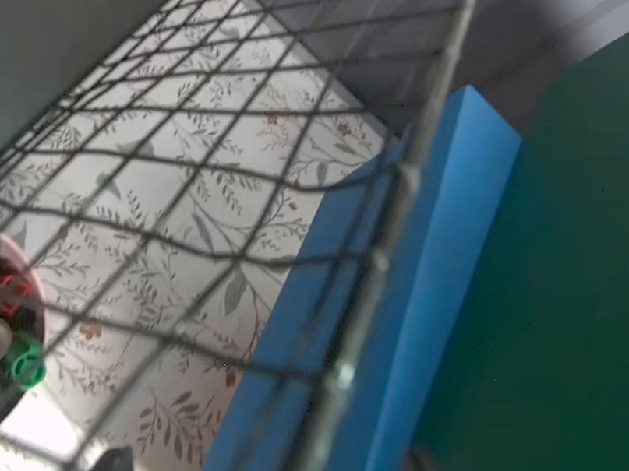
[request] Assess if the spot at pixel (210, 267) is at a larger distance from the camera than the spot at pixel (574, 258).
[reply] Yes.
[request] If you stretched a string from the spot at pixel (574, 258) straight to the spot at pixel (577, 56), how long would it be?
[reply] About 40.1 cm.
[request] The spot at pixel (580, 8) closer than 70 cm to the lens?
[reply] Yes.
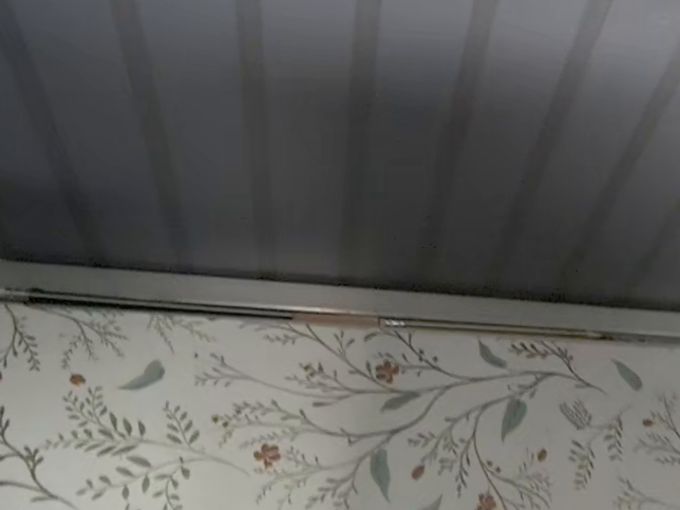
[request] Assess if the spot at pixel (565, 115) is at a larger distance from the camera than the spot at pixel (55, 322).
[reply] No.
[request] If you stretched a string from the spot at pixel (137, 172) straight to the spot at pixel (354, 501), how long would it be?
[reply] About 23.0 cm.
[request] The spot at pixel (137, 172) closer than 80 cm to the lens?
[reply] Yes.
